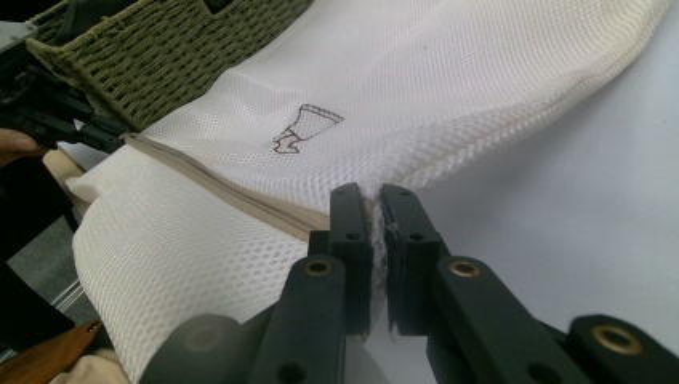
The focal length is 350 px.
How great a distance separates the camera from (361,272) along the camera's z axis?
80 millimetres

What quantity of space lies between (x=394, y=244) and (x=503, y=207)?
0.15 meters

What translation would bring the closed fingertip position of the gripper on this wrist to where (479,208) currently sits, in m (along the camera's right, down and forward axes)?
(0.077, 0.004, 0.100)

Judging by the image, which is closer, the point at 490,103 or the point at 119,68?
the point at 490,103

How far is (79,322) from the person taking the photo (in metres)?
1.17

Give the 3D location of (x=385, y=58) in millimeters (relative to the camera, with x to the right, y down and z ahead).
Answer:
(46, -133, 348)

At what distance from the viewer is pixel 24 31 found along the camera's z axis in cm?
29.8

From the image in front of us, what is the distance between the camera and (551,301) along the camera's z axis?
0.553ft

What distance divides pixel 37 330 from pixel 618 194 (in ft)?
2.18

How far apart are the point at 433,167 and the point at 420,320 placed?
94mm

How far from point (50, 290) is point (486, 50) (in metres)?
1.67

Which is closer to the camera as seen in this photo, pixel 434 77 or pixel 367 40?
pixel 434 77

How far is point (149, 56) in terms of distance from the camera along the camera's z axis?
36.2cm

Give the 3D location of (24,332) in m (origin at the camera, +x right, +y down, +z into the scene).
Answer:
(-0.423, 0.190, 0.466)

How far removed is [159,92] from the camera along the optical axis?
37.9 cm

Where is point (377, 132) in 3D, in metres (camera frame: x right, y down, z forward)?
(0.031, -0.048, 0.281)

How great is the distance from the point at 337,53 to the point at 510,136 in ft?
0.85

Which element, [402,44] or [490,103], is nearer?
[490,103]

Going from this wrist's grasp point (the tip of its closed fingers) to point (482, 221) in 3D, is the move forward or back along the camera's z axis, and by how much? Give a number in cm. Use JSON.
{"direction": "forward", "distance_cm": 9.3}

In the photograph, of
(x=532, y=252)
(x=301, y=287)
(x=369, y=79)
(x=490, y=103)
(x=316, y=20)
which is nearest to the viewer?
(x=301, y=287)

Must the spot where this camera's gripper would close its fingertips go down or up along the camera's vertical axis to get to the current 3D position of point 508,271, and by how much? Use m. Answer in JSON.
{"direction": "down", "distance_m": 0.036}

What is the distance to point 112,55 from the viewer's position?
339mm

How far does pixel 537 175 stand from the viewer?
0.696ft

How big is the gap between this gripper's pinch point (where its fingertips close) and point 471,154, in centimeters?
8.1

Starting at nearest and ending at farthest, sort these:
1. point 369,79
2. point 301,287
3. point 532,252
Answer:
point 301,287, point 532,252, point 369,79

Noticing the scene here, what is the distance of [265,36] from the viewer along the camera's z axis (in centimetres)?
44.7

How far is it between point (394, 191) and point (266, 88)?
11.91 inches
